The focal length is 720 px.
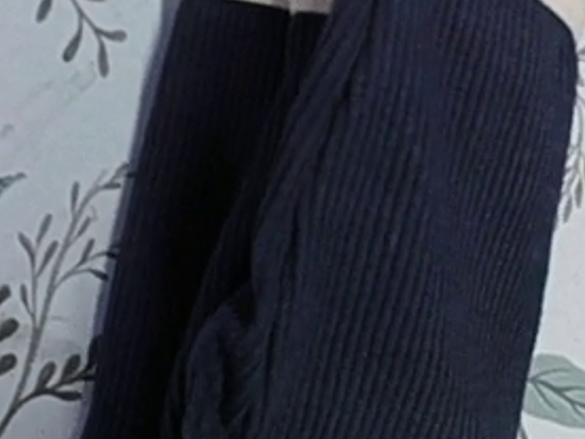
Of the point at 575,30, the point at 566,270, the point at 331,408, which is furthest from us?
the point at 566,270

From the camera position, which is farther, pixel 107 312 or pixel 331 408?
pixel 107 312

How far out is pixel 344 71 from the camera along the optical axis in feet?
0.344

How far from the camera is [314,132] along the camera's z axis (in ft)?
0.338

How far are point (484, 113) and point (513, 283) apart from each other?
0.027 meters

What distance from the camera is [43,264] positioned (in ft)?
0.458

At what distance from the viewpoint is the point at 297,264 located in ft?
0.328

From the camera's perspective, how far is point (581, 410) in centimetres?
15.5

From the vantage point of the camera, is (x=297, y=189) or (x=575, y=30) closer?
(x=297, y=189)

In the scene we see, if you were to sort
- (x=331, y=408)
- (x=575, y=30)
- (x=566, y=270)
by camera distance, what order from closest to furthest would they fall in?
(x=331, y=408), (x=575, y=30), (x=566, y=270)

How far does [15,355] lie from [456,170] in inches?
3.64

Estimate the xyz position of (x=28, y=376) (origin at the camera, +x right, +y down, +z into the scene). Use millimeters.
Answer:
(-52, 33, 138)

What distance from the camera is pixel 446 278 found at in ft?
0.344

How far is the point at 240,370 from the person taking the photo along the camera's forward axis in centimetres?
10.0

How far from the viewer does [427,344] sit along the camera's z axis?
0.336 ft

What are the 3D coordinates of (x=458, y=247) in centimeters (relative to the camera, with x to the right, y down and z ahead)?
(2.5, 0.4, 10.7)

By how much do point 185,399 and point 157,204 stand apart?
0.042m

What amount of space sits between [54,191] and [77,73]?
2.5 centimetres

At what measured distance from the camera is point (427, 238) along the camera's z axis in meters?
0.104

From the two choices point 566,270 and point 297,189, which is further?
point 566,270

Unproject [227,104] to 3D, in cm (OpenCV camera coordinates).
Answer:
(-1.2, -2.0, 12.8)

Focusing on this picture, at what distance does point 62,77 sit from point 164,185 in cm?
3.5
